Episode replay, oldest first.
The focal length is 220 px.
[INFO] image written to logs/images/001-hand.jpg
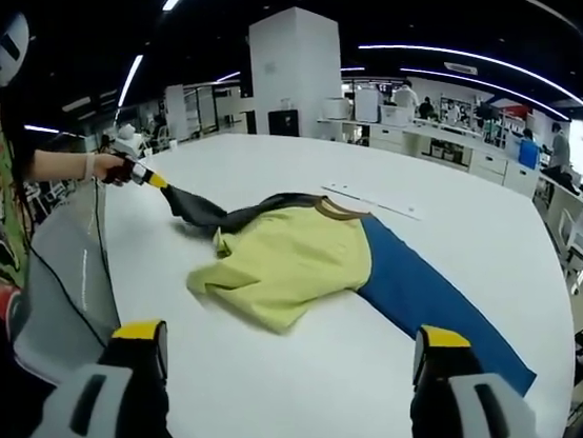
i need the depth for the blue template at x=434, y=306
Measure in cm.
24.3 cm
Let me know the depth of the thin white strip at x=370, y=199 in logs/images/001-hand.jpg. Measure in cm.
54.4 cm
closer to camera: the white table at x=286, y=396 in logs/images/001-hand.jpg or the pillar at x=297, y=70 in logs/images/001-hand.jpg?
the white table
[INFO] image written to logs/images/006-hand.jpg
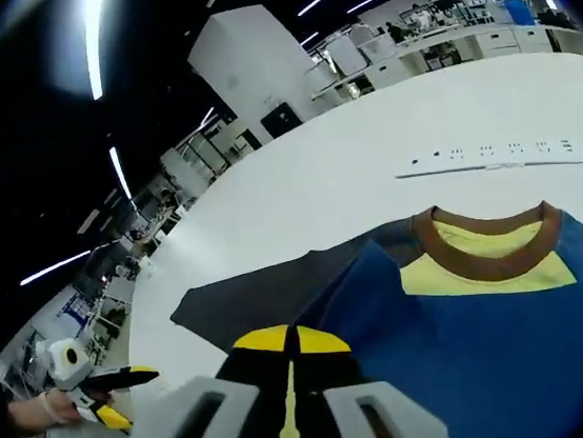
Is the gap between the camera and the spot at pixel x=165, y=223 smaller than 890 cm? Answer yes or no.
yes
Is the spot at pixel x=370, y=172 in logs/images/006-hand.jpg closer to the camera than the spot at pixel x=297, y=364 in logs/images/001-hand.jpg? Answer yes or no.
no
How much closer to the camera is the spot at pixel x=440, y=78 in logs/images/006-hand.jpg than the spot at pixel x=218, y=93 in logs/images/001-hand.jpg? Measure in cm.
494.7 cm
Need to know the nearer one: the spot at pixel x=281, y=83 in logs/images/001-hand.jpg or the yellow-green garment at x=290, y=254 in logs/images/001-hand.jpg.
the yellow-green garment at x=290, y=254 in logs/images/001-hand.jpg
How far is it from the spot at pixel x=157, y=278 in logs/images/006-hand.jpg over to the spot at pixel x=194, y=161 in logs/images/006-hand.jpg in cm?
528.9 cm
